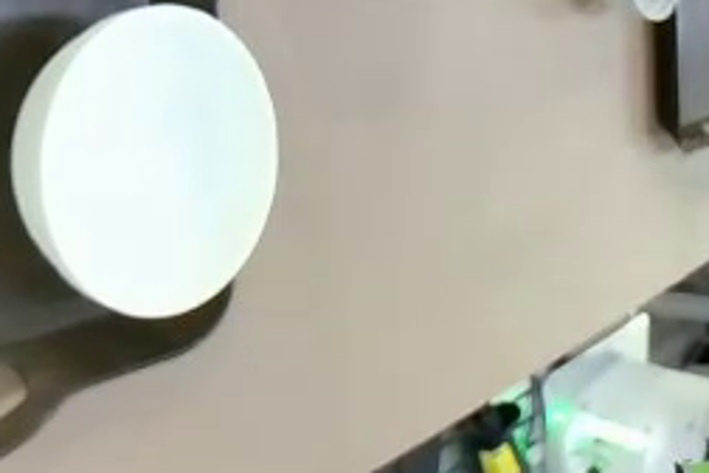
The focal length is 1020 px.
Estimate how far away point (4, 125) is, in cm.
36.8
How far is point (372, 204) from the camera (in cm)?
54.6
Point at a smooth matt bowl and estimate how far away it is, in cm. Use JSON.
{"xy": [144, 147], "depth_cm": 37.0}
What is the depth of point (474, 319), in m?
0.630
